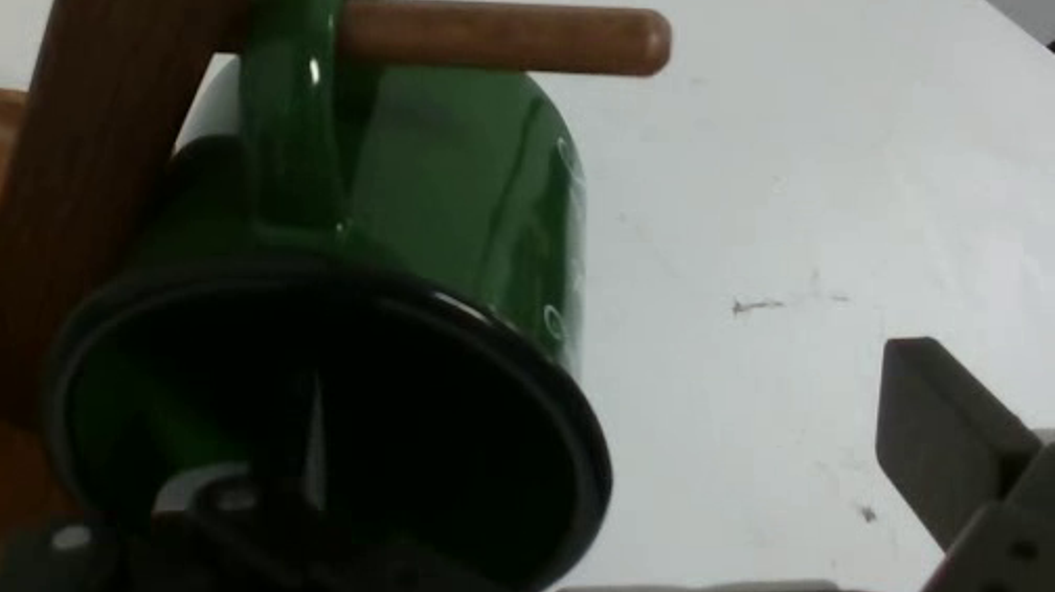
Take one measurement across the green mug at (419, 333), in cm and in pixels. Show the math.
Physical span ≈ 7.7 cm
Opposite edges: (160, 188), (602, 436)
Span in the image = √((602 - 160)² + (436 - 188)²) = 507 px
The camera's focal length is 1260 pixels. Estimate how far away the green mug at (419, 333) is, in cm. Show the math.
Distance from the camera = focal length · physical span / span in the image = 1260 · 7.7 / 507 = 19.1 cm
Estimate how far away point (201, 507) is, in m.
0.14
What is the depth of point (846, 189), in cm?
46.4
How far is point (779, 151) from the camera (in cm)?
46.1
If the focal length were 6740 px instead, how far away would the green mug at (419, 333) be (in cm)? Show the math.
Distance from the camera = focal length · physical span / span in the image = 6740 · 7.7 / 507 = 102.4 cm
